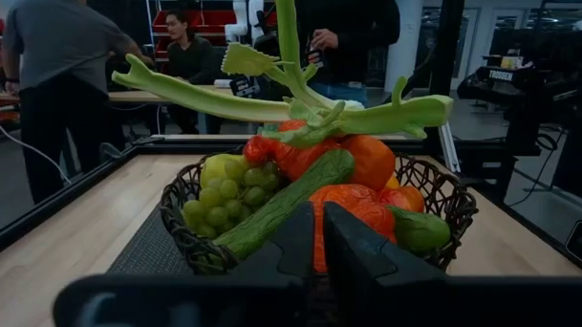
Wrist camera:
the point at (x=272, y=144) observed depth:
31.8 cm
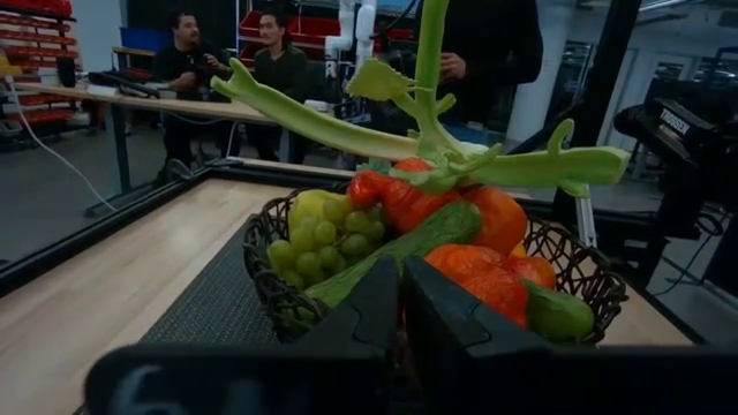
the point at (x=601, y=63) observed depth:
66.3 cm
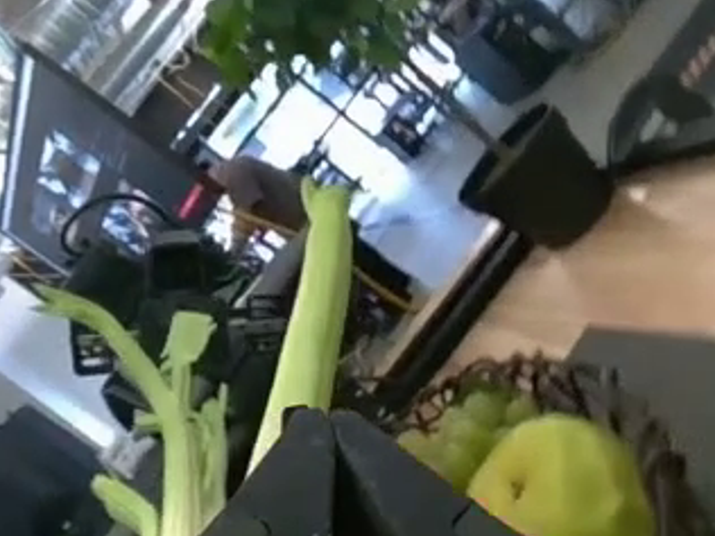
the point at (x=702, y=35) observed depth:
347.5 cm
